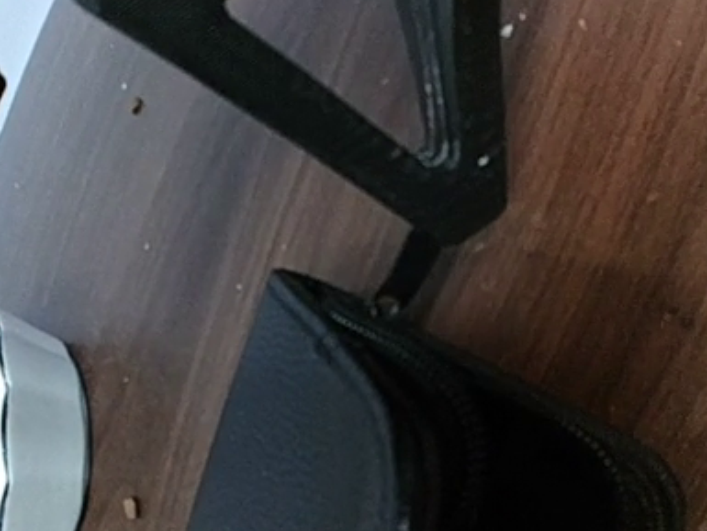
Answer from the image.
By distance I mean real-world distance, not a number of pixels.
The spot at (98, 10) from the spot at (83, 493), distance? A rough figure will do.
0.23 meters

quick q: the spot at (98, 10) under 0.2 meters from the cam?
yes

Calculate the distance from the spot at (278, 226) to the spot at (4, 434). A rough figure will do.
0.14 meters

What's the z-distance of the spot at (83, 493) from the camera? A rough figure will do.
0.24 meters

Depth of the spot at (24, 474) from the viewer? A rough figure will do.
0.21 meters

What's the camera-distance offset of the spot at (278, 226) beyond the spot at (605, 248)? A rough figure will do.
0.07 meters

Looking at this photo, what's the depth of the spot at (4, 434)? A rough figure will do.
0.21 meters

